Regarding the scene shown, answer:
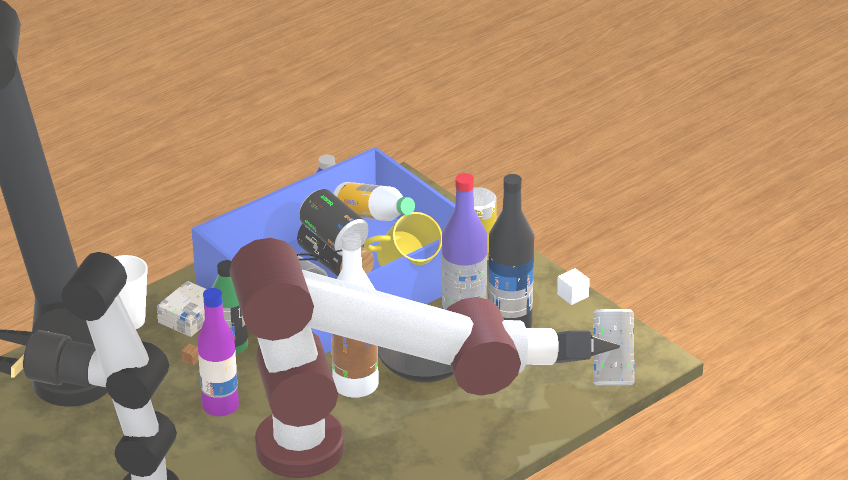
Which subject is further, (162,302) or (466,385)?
(162,302)

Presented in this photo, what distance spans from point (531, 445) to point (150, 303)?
0.75 m

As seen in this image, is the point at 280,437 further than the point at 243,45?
No

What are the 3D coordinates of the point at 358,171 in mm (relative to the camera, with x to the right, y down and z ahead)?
(-118, -124, 4384)

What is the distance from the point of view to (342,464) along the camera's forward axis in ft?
12.73

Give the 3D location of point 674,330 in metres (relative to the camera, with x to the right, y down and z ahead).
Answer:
(0.552, 0.199, 5.350)

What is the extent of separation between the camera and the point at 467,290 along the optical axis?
13.402ft

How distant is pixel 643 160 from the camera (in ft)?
19.30

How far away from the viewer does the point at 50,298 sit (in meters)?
3.90

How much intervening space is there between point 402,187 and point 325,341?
396 millimetres

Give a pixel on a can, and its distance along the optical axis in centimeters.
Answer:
(331,218), 417.6 centimeters

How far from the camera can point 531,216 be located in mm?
5699

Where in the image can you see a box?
[183,309]

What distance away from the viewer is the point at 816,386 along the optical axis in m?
5.19

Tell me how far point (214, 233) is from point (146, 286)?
0.17 m

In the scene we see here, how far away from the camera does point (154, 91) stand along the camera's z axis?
6.14 meters

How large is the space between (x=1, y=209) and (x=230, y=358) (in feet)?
6.43

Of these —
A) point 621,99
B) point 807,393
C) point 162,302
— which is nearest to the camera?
point 162,302

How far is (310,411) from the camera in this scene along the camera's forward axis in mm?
3788
